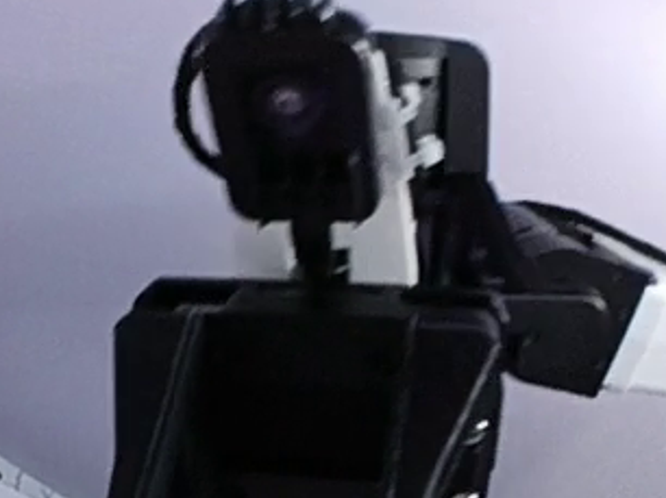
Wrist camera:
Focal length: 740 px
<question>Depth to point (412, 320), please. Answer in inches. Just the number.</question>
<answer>6.8</answer>
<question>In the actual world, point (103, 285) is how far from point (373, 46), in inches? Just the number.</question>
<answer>18.9</answer>
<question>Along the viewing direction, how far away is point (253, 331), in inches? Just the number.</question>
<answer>7.1</answer>
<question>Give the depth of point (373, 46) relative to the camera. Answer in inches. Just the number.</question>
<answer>5.7</answer>
